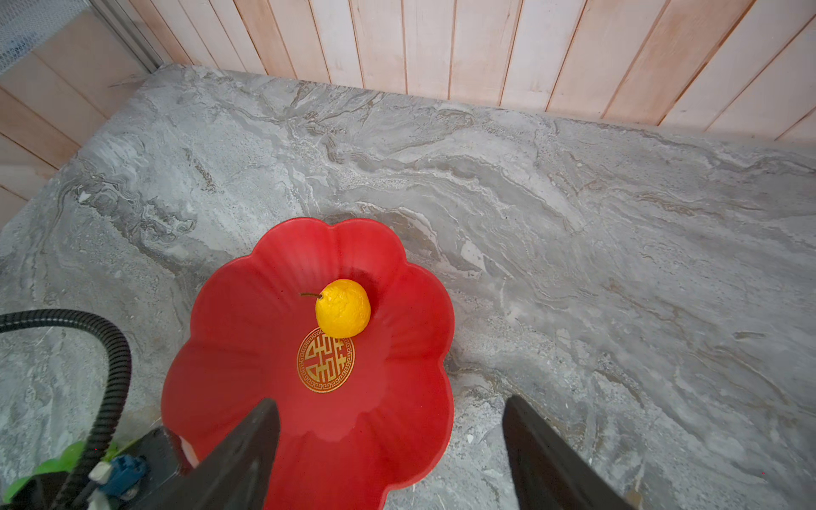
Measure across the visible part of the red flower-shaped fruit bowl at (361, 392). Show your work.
True size ≈ 23.7 cm
Edges: (173, 362), (442, 365)
Size in the image = sqrt((442 - 173)^2 + (365 - 362)^2) = 269 px
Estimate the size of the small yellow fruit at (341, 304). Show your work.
True size ≈ 5.1 cm
Edges: (336, 280), (348, 337)
Size in the image = sqrt((348 - 336)^2 + (337 - 280)^2) = 58 px
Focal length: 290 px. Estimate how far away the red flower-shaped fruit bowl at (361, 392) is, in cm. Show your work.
Depth = focal length * true size / size in the image = 290 * 23.7 / 269 = 25.6 cm
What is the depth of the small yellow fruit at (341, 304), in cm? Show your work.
Depth = focal length * true size / size in the image = 290 * 5.1 / 58 = 25.5 cm
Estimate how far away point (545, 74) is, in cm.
37.2
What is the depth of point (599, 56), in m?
0.338
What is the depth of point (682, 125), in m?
0.363
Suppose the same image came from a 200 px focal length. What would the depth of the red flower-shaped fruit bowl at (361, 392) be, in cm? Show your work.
Depth = focal length * true size / size in the image = 200 * 23.7 / 269 = 17.6 cm
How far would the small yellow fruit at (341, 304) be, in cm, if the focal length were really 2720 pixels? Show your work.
Depth = focal length * true size / size in the image = 2720 * 5.1 / 58 = 239.2 cm
